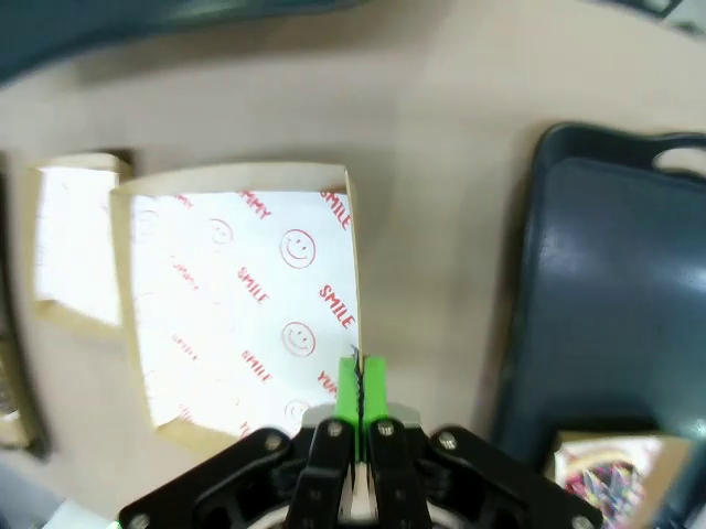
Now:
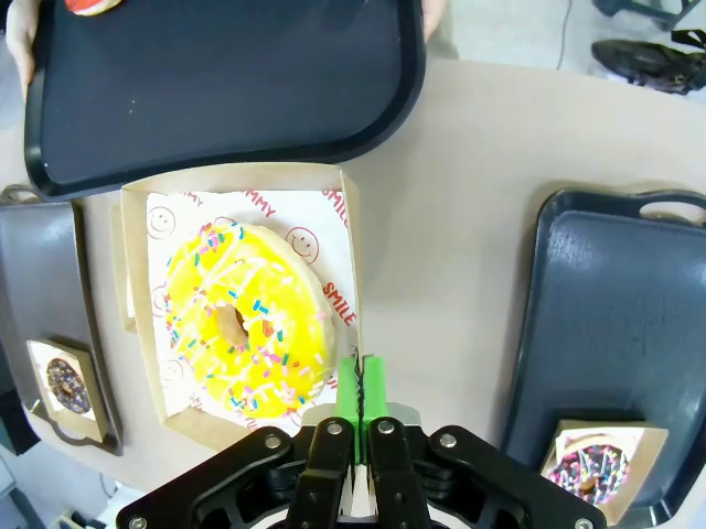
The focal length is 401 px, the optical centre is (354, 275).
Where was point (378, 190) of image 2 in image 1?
[322, 131]
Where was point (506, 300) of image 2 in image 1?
[489, 274]
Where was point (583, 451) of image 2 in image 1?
[587, 469]
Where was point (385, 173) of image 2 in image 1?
[331, 111]
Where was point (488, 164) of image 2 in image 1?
[461, 99]
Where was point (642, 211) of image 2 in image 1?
[654, 162]
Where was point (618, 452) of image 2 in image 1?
[629, 469]
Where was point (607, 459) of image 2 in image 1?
[616, 477]
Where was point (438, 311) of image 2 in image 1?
[399, 289]
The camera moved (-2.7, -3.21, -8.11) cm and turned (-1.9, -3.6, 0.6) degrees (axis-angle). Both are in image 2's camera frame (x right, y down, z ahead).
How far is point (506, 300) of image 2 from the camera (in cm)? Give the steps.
Match in image 1: (489, 274)
Lens distortion: too large to triangulate
Depth by eye ≈ 33.5 cm
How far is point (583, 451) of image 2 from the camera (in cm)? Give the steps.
Match in image 1: (587, 469)
Lens distortion: too large to triangulate
Depth by eye ≈ 31.5 cm
